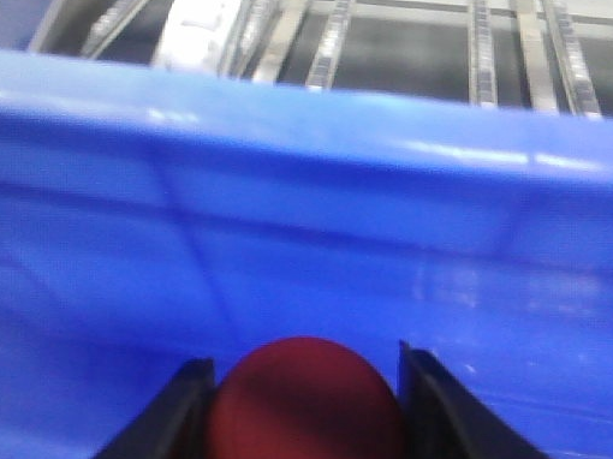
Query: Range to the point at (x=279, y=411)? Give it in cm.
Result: 11.2 cm.
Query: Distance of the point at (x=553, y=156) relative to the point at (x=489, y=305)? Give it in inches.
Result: Looks like 2.4 in.
